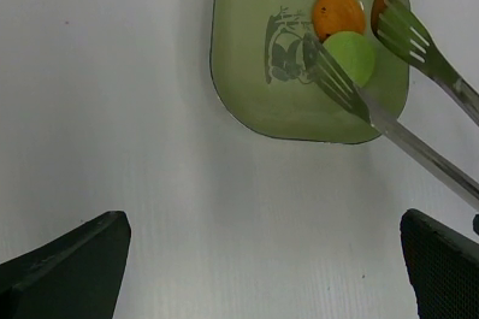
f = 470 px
- Please estimate the real-world length of the food seen at column 352, row 49, taking its longest visible dimension. Use centimeters. Digits only.
= 3.8
- Any idea how far the food seen at column 352, row 49 is from the orange round seen at column 338, row 13, in centimeters? Digits only.
= 3.0
- What gripper opening do I need for the food seen at column 352, row 49, in centimeters? Digits only.
= 2.7
